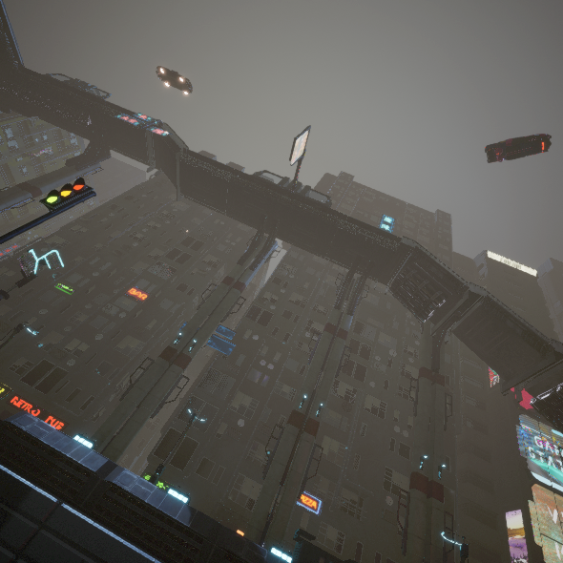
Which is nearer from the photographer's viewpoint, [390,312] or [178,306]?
[178,306]

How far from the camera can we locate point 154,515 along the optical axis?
45.0 feet

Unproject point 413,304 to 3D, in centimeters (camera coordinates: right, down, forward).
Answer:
(1218, 216, 2802)

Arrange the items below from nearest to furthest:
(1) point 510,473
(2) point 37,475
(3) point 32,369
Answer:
(2) point 37,475, (3) point 32,369, (1) point 510,473

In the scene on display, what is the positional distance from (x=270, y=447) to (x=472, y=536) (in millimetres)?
19615

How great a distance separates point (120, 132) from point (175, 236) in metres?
13.6

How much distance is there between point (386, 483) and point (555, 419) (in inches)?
557

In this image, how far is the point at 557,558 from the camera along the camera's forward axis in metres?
24.1

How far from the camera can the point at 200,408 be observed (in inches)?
1023

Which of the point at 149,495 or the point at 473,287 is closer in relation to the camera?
the point at 149,495

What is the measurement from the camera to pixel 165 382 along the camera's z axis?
849 inches

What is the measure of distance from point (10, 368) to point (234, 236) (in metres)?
28.6

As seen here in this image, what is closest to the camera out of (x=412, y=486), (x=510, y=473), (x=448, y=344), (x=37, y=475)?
(x=37, y=475)

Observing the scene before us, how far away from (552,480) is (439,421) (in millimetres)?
15929

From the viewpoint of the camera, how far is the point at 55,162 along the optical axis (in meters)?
64.6

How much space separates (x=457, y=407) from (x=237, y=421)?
23.8 m

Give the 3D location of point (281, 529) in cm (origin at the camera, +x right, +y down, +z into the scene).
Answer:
(-3, 1408, 1727)

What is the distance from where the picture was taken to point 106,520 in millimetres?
13819

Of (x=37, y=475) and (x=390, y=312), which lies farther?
(x=390, y=312)

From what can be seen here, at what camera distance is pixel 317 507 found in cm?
2405

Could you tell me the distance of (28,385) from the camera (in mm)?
24731

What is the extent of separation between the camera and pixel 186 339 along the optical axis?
79.6 feet

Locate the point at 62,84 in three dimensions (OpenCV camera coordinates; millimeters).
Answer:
(-25889, -23289, 36481)
